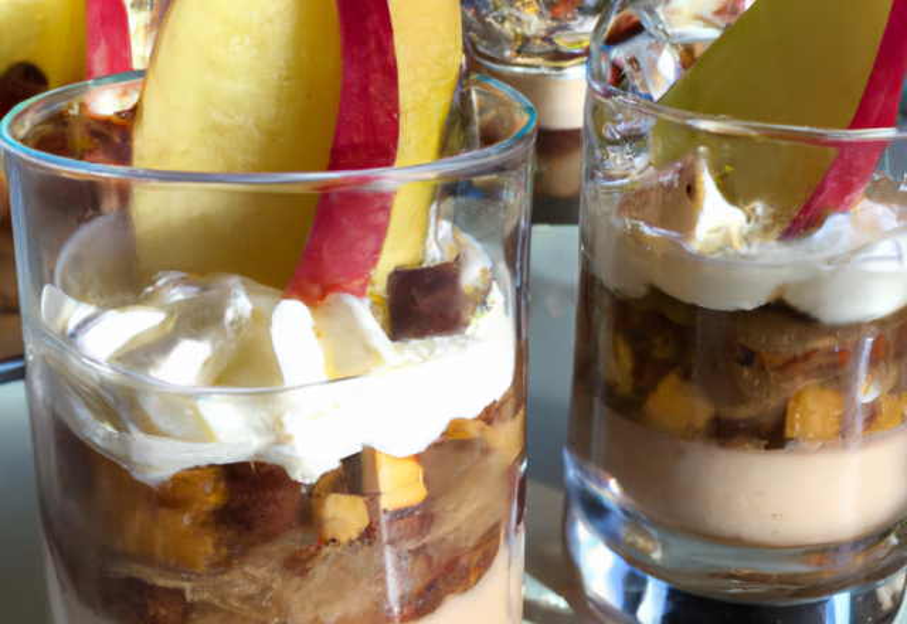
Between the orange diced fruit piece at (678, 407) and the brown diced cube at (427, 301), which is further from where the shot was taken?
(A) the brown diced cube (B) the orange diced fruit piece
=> B
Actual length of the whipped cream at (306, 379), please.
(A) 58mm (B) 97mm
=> A
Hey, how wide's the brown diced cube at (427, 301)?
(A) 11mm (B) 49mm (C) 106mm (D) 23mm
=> A
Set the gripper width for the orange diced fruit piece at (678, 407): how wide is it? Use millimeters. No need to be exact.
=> 12mm
